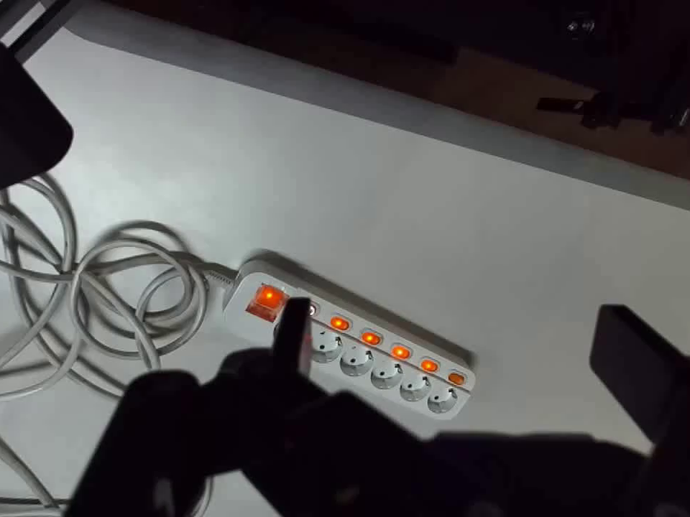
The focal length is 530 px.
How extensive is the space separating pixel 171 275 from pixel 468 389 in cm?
36.9

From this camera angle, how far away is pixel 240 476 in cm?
65.7

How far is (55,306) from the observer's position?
52.5cm

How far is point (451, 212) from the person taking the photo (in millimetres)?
588

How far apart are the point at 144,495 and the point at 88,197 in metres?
0.487

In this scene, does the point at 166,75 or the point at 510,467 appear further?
the point at 166,75

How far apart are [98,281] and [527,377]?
1.751ft

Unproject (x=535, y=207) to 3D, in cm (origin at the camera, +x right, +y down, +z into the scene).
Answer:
(22.1, -5.9, 60.6)

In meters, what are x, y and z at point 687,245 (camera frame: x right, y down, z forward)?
(0.440, -0.016, 0.669)

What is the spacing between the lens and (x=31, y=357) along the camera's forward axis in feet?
1.802

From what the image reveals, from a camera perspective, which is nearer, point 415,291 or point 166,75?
point 166,75

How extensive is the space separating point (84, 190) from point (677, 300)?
73.0 cm

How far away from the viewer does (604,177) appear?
24.19 inches

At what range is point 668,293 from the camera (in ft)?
2.273

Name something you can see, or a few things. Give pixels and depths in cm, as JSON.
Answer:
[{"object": "large red main switch", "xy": [268, 301], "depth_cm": 54.0}, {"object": "white power strip", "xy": [365, 345], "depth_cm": 59.2}]

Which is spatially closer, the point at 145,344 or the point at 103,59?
the point at 103,59

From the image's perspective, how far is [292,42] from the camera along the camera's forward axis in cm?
127.5

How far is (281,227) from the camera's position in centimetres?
55.5
